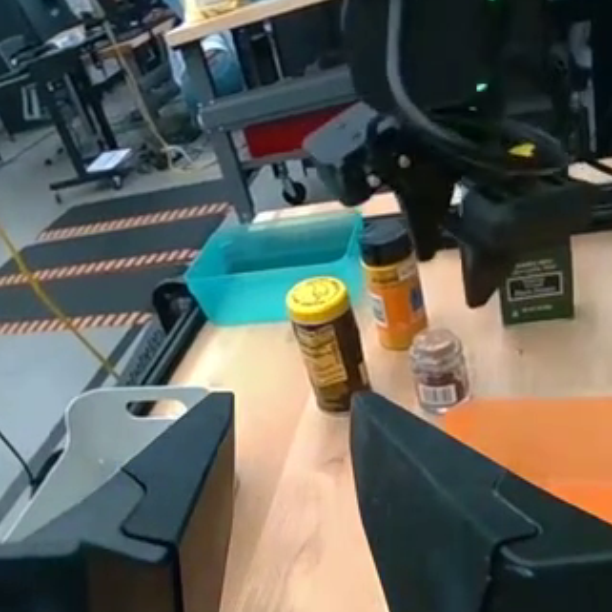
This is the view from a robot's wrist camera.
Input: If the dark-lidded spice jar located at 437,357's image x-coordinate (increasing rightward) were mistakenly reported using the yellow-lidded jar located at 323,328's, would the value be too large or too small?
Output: too small
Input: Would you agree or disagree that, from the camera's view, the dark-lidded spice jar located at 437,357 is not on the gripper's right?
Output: disagree
